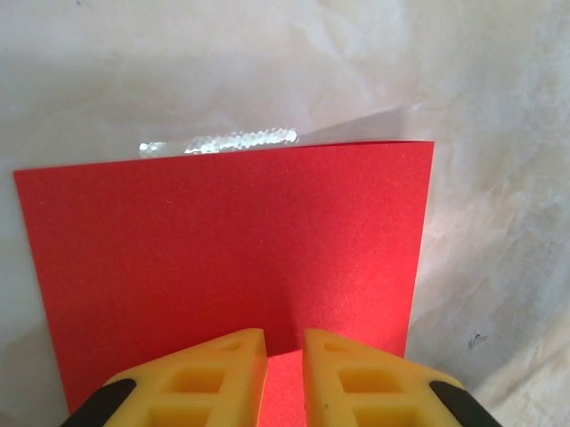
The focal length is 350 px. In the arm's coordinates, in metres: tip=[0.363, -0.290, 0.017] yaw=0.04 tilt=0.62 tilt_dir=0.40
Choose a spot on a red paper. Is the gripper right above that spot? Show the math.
Red paper: at (163, 255)
Where the gripper would land: (280, 342)
Offset right in the picture ≈ -0.029 m
Offset up in the picture ≈ 0.030 m
Picture right, in the arm's axes = (cos(yaw), sin(yaw)) = (cos(0.04), sin(0.04)) = (0.999, 0.040)
Picture up, in the arm's axes = (-sin(yaw), cos(yaw)) = (-0.040, 0.999)
Move = offset right × picture right + offset up × picture up = -0.029 × (0.999, 0.040) + 0.030 × (-0.040, 0.999) = (-0.030, 0.029) m
Goal = tip + move = (0.363, -0.290) + (-0.030, 0.029) = (0.333, -0.261) m
Length of the move = √((-0.030)² + 0.029²) = 0.042 m
Lined up (within 0.02 m)? 0.042 ≥ 0.02, so no
